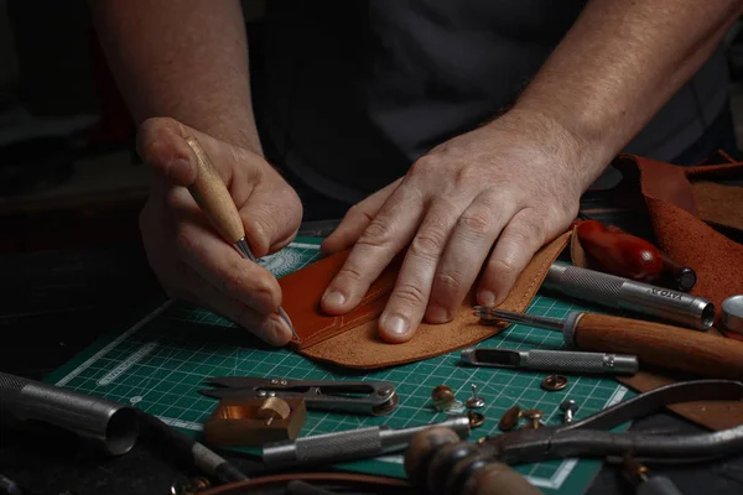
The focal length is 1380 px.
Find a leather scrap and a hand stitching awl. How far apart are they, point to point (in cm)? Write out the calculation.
Leather scrap: pixel (426, 333), depth ~ 74.9 cm
Hand stitching awl: pixel (221, 208), depth ~ 74.9 cm
Offset in the image plane ~ 13.1 cm
Depth offset = 74.9 - 74.9 = 0.0 cm
Total distance = sqrt(offset in the image plane**2 + depth offset**2) = sqrt(13.1**2 + 0.0**2) = 13.1 cm
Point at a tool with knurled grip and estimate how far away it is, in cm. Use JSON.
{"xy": [552, 360], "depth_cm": 69.8}
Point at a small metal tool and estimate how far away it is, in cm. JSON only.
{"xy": [349, 444], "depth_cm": 64.7}
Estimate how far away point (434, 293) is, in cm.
76.0
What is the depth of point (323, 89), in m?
0.99
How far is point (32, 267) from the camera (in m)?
0.92
